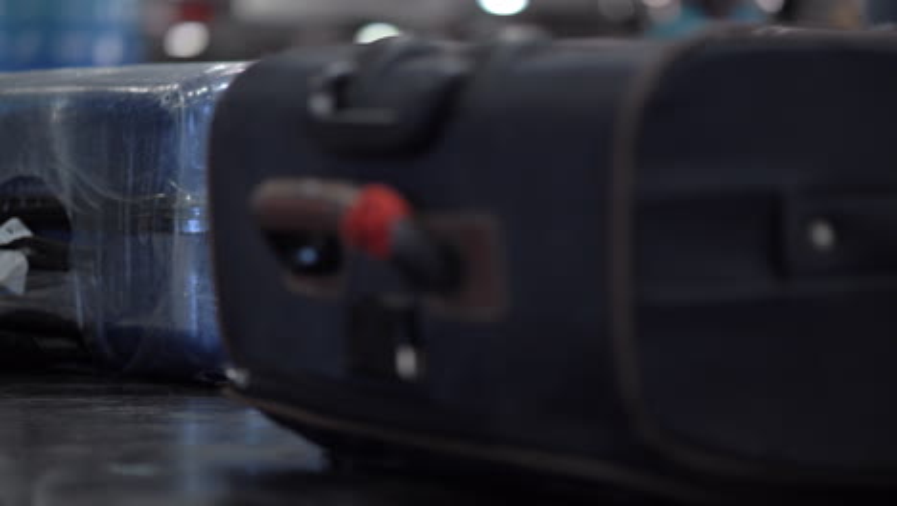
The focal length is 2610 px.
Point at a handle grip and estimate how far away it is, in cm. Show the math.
Pixel: (357, 227)
Edge pixels: (257, 188), (459, 265)
Size in pixels = √((459 - 257)² + (265 - 188)²) = 216 px
Actual size ≈ 13.0 cm
Depth = focal length · actual size / size in pixels = 2610 · 13.0 / 216 = 157.1 cm
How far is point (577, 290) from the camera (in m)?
1.508
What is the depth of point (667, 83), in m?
1.497
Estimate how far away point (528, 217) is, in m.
1.538
